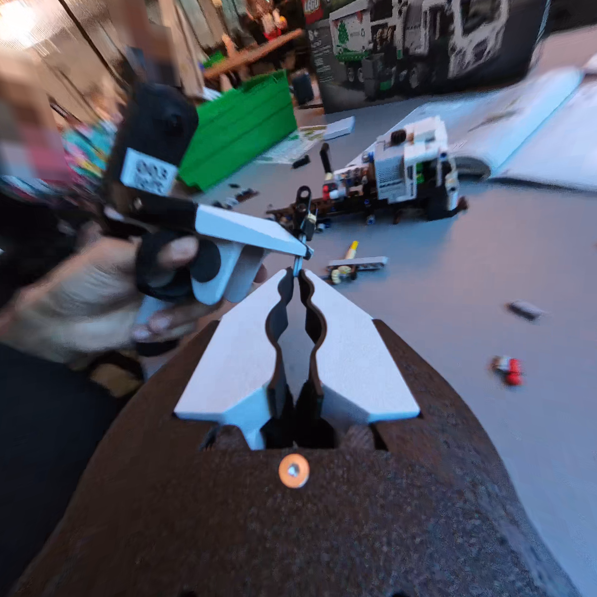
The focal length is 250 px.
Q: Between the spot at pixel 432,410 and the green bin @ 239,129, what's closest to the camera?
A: It looks like the spot at pixel 432,410 is nearer.
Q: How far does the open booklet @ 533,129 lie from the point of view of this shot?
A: The depth is 25.2 cm.
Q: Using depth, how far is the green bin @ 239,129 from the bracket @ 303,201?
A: My estimate is 47.5 cm.
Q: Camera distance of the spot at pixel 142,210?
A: About 14.3 cm.
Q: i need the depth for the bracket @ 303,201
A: Roughly 13.8 cm.
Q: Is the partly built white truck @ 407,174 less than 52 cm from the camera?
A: Yes
